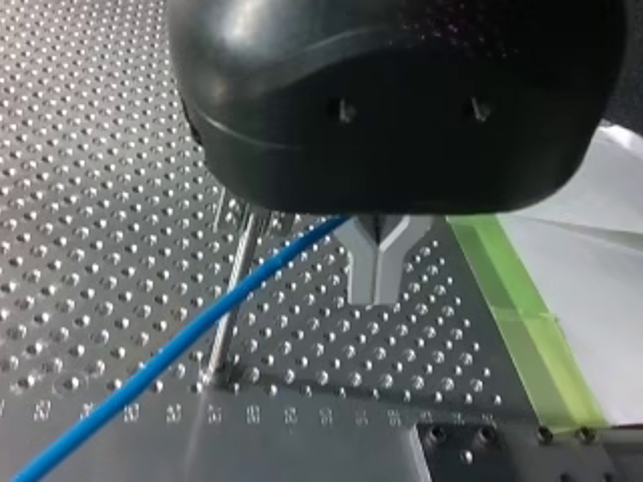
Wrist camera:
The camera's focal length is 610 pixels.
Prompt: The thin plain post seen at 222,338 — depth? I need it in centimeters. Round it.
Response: around 30cm

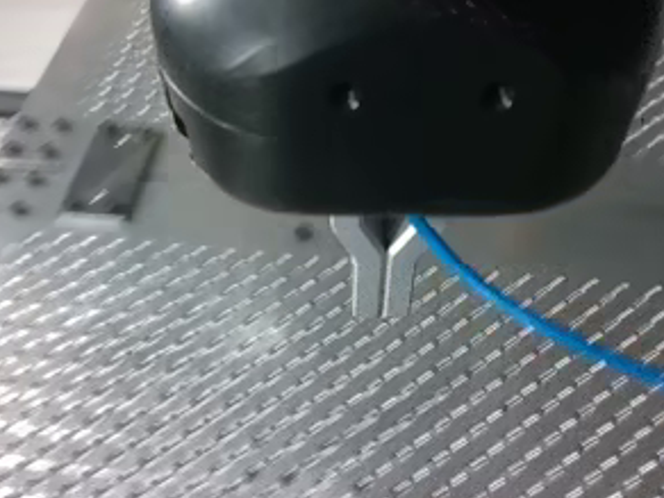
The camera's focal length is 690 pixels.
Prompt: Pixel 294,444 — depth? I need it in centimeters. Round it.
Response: around 39cm

